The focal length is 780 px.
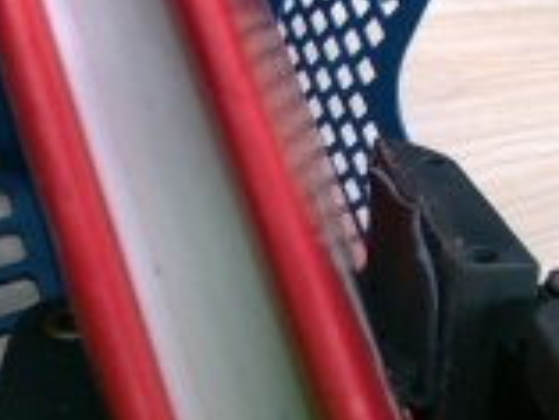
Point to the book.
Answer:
(190, 204)

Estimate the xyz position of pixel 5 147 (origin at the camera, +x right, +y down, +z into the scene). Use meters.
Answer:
(-0.144, -0.033, 0.395)

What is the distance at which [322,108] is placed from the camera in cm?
44.3

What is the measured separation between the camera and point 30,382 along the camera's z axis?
0.224 feet

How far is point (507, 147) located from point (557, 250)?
0.248 feet

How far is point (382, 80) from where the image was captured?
1.279ft

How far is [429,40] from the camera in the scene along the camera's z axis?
0.543 meters

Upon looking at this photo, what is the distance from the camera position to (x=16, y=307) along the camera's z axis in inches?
14.62

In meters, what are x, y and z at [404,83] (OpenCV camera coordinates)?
(0.082, -0.085, 0.520)

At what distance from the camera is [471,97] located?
0.539 m

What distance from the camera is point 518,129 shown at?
0.544 m

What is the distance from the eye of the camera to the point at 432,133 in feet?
1.683
